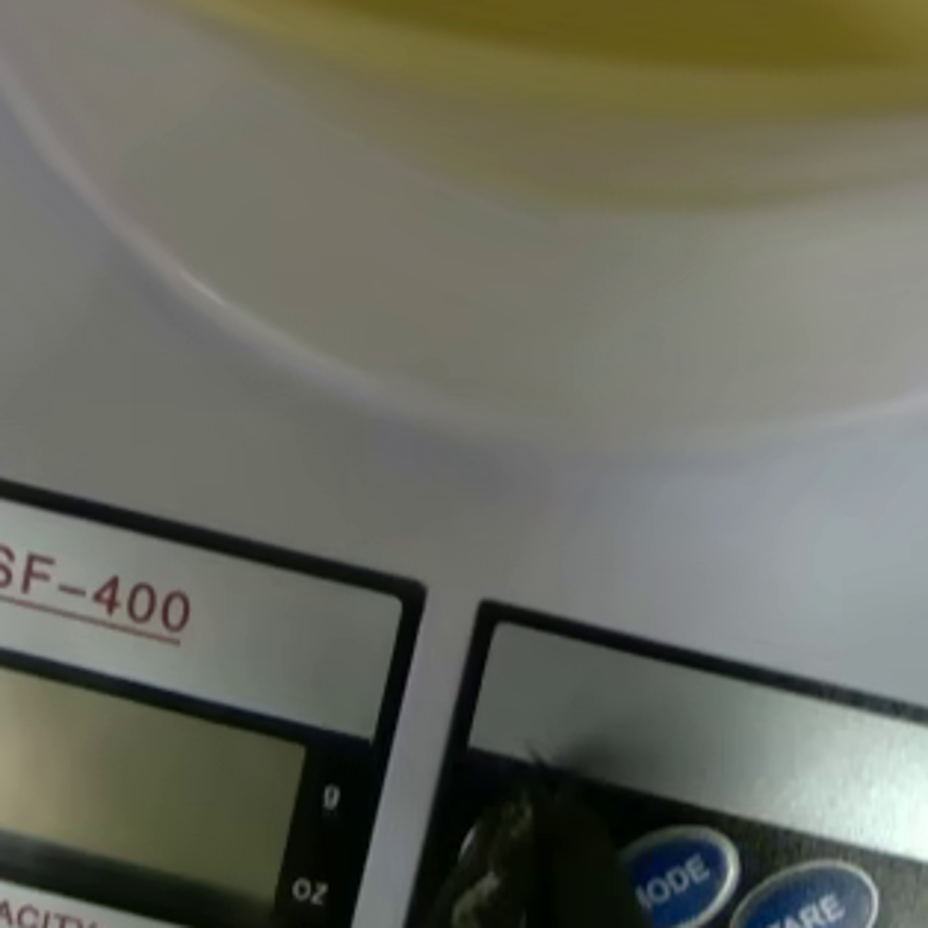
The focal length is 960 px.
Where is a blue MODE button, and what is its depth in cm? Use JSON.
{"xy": [669, 879], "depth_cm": 9.8}
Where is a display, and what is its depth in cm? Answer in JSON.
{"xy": [57, 769], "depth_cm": 10.0}
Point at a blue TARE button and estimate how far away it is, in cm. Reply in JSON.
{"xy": [802, 926], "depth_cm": 9.8}
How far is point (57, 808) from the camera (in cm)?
10.1
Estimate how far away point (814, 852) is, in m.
0.10
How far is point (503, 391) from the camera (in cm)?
8.6
